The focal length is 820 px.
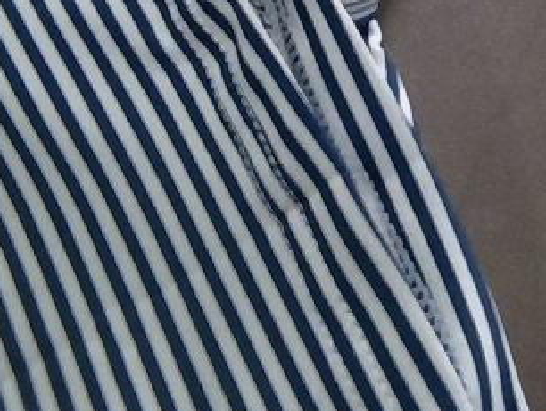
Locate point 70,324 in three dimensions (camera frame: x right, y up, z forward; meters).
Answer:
(-0.042, -0.025, 0.184)

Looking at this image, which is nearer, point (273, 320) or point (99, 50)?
point (273, 320)

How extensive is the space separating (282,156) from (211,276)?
0.097 feet

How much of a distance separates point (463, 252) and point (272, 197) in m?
0.043

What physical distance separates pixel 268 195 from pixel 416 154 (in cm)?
3.3

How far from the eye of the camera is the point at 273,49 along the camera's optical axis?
0.185m

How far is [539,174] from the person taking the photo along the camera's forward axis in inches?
6.98

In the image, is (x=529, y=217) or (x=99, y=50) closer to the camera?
(x=529, y=217)

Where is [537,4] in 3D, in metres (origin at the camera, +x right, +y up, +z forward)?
(0.062, 0.047, 0.186)

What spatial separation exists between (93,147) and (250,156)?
3.6 cm

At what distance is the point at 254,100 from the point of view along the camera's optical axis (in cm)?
18.5

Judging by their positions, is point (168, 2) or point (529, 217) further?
point (168, 2)

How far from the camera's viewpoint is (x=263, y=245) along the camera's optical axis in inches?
7.02

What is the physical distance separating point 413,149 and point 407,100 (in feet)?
0.055

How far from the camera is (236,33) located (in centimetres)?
18.9

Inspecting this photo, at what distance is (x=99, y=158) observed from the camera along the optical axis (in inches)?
7.48

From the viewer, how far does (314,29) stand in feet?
0.594

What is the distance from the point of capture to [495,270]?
0.175 metres

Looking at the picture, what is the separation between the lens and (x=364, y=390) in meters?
0.167

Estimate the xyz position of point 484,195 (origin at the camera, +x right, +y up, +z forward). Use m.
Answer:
(0.046, 0.002, 0.179)
